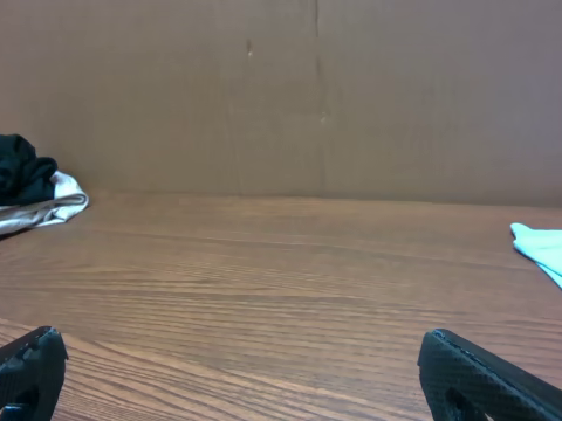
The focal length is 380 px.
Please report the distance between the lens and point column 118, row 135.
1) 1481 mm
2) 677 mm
2

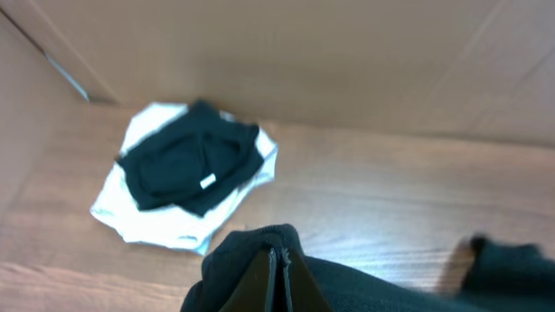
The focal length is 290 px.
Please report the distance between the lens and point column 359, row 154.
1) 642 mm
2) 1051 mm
1

